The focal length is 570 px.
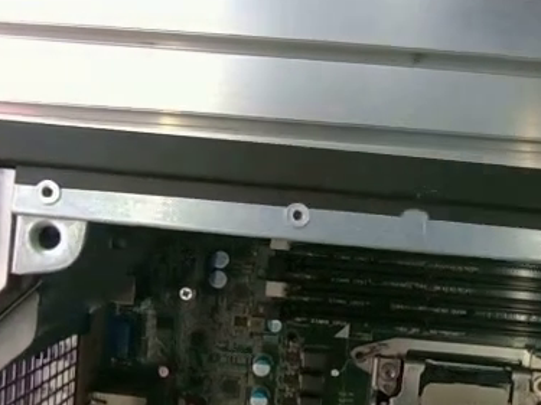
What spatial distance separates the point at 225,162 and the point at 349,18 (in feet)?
0.669

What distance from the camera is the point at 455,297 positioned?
0.257 m

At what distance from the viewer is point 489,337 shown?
0.839 ft

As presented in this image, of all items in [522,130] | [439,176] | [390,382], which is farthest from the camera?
[522,130]

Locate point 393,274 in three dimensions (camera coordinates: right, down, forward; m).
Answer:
(0.056, 0.033, 0.260)

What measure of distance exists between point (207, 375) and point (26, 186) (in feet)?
0.561

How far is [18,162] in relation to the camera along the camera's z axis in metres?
0.116

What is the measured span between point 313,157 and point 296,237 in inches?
0.63

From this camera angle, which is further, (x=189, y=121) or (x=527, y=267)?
(x=189, y=121)

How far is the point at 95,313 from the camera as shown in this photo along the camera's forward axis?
0.799ft

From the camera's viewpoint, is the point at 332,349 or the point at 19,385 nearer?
the point at 19,385

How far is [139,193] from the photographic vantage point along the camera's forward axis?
0.116 metres

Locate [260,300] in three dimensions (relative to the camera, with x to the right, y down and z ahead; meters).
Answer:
(-0.004, 0.046, 0.264)

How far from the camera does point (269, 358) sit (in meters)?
0.261

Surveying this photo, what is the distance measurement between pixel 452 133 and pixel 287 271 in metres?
0.112

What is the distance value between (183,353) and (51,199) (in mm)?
165

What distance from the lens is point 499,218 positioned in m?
0.111

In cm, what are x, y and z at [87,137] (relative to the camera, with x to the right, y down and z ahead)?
(-3.6, -1.3, 11.5)

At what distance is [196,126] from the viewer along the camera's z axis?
291 millimetres

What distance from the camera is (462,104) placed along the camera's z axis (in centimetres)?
28.8

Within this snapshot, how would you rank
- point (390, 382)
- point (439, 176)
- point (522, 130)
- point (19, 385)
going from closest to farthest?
point (439, 176) → point (19, 385) → point (390, 382) → point (522, 130)

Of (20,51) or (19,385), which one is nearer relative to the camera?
(19,385)

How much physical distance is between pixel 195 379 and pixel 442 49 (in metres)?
0.203
